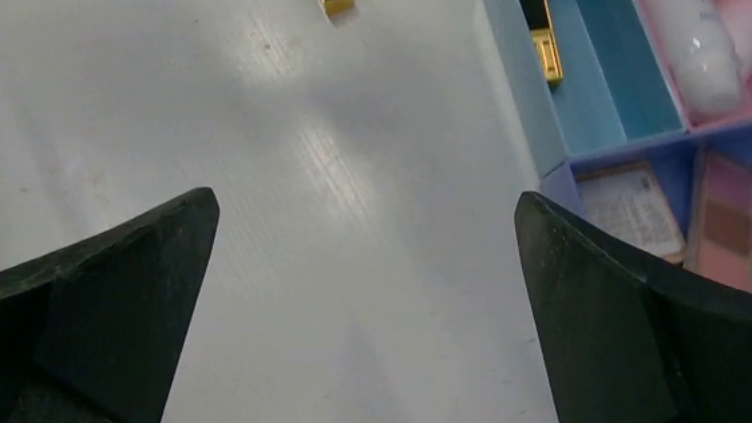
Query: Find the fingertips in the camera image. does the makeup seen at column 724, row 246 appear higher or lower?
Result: lower
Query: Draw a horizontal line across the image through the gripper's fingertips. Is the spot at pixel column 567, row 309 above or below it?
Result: below
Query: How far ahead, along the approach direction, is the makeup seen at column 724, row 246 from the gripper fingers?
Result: 3.0 inches
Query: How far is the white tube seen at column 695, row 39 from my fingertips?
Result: 10.4 inches
